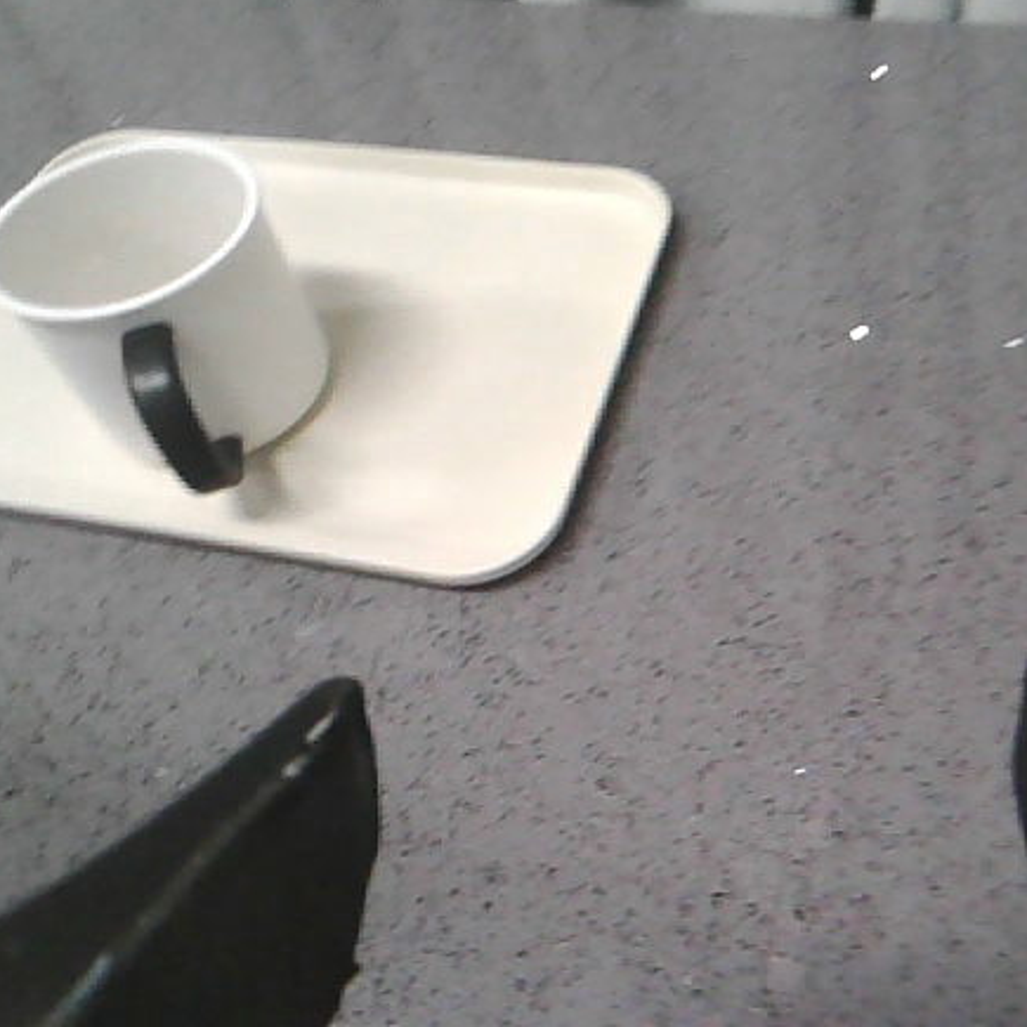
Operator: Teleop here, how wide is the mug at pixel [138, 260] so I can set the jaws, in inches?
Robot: 4.6in, roughly.
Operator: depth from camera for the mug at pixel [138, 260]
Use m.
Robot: Roughly 0.442m from the viewpoint.
